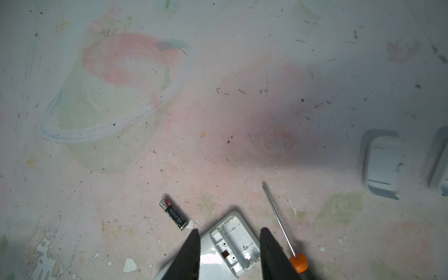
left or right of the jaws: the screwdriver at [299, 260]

Right

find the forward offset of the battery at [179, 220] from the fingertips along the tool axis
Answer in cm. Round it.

Approximately 7 cm

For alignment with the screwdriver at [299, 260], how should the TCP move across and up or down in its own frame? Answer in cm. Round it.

Right by 7 cm and down by 8 cm

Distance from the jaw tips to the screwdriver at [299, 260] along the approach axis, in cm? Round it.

Approximately 3 cm

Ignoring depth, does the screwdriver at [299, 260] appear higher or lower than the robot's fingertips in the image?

Lower

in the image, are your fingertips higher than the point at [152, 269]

Yes

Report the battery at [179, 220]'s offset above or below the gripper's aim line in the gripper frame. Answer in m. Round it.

Down by 0.07 m

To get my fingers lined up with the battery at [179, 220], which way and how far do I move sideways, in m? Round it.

Left by 0.06 m

